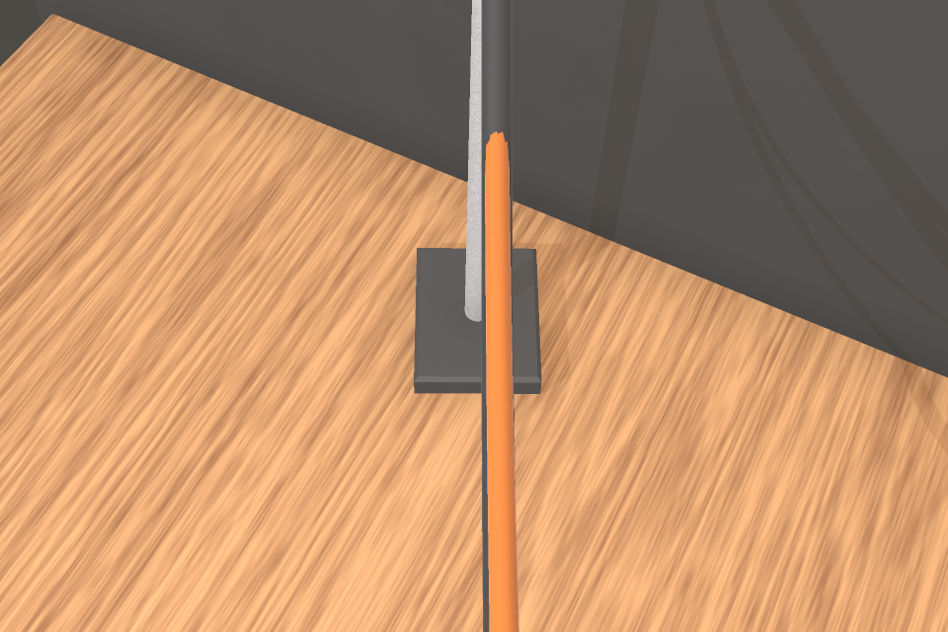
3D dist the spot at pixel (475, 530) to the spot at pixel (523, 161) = 193 millimeters
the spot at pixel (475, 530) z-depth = 575 millimeters
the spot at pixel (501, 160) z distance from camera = 366 millimeters
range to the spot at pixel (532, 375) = 603 millimeters
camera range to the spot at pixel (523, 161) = 648 millimeters
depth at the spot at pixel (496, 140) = 367 millimeters
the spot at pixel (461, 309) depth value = 623 millimeters
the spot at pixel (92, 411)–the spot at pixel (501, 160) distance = 319 millimeters
